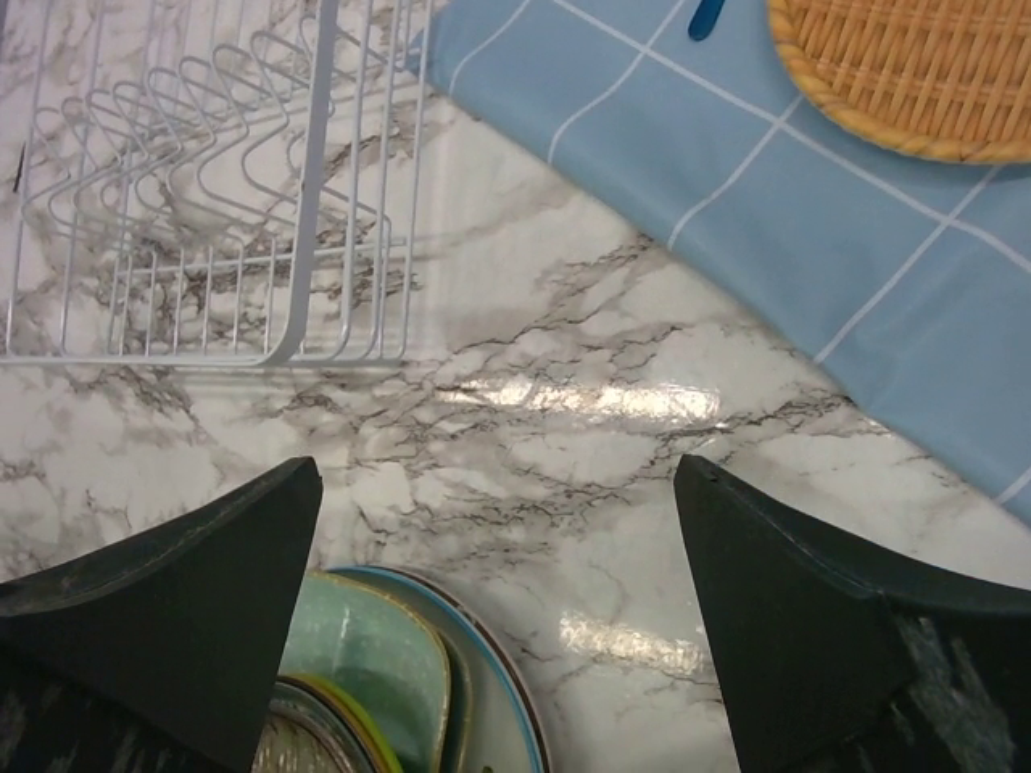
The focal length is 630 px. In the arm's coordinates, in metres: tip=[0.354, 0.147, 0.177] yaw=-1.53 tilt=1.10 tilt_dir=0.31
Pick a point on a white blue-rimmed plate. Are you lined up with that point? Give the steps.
White blue-rimmed plate: pixel (506, 733)
Going straight down, the gripper lands at: (667, 481)
Gap right in the picture ≈ -0.078 m
Gap up in the picture ≈ -0.116 m
Picture right, in the arm's axes = (cos(yaw), sin(yaw)) = (cos(-1.53), sin(-1.53)) = (0.041, -0.999)
Picture up, in the arm's axes = (-sin(yaw), cos(yaw)) = (0.999, 0.041)
Move = gap right × picture right + gap up × picture up = -0.078 × (0.041, -0.999) + (-0.116) × (0.999, 0.041) = (-0.119, 0.073) m
Target = tip + move = (0.354, 0.147) + (-0.119, 0.073) = (0.235, 0.220) m
Length of the move = √((-0.119)² + 0.073²) = 0.140 m
Lined up (within 0.02 m)? 0.140 ≥ 0.02, so no
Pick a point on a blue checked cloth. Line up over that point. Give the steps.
Blue checked cloth: pixel (881, 258)
Going straight down, the gripper lands at: (667, 481)
Gap right in the picture ≈ 0.095 m
Gap up in the picture ≈ 0.088 m
Picture right, in the arm's axes = (cos(yaw), sin(yaw)) = (cos(-1.53), sin(-1.53)) = (0.041, -0.999)
Picture up, in the arm's axes = (-sin(yaw), cos(yaw)) = (0.999, 0.041)
Move = gap right × picture right + gap up × picture up = 0.095 × (0.041, -0.999) + 0.088 × (0.999, 0.041) = (0.092, -0.091) m
Target = tip + move = (0.354, 0.147) + (0.092, -0.091) = (0.446, 0.056) m
Length of the move = √(0.092² + (-0.091)²) = 0.129 m
Lined up already (within 0.02 m)? 0.129 ≥ 0.02, so no
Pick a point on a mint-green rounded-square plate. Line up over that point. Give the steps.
Mint-green rounded-square plate: pixel (351, 636)
Going straight down, the gripper lands at: (667, 481)
Gap right in the picture ≈ -0.144 m
Gap up in the picture ≈ -0.072 m
Picture right, in the arm's axes = (cos(yaw), sin(yaw)) = (cos(-1.53), sin(-1.53)) = (0.041, -0.999)
Picture up, in the arm's axes = (-sin(yaw), cos(yaw)) = (0.999, 0.041)
Move = gap right × picture right + gap up × picture up = -0.144 × (0.041, -0.999) + (-0.072) × (0.999, 0.041) = (-0.078, 0.141) m
Target = tip + move = (0.354, 0.147) + (-0.078, 0.141) = (0.276, 0.288) m
Length of the move = √((-0.078)² + 0.141²) = 0.161 m
Lined up already (within 0.02 m)? 0.161 ≥ 0.02, so no
